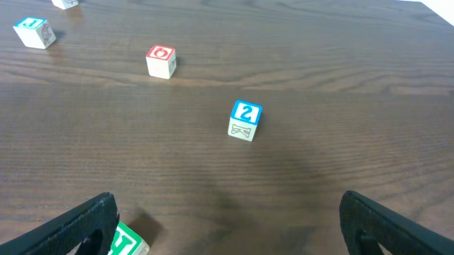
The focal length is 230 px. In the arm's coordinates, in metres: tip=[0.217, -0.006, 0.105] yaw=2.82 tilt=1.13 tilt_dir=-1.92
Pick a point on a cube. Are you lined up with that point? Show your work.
Cube: at (246, 112)
Going straight down, the gripper lands: below the picture
Error right in the picture ≈ 0.027 m
Error up in the picture ≈ 0.137 m
Picture right, in the arm's axes = (cos(yaw), sin(yaw)) = (cos(2.82), sin(2.82)) = (-0.949, 0.316)
Picture up, in the arm's axes = (-sin(yaw), cos(yaw)) = (-0.316, -0.949)
Move = error right × picture right + error up × picture up = 0.027 × (-0.949, 0.316) + 0.137 × (-0.316, -0.949) = (-0.069, -0.121) m
New position = tip + move = (0.217, -0.006) + (-0.069, -0.121) = (0.148, -0.127) m
Length of the move = √((-0.069)² + (-0.121)²) = 0.139 m
Lined up (within 0.02 m)? 0.139 ≥ 0.02, so no
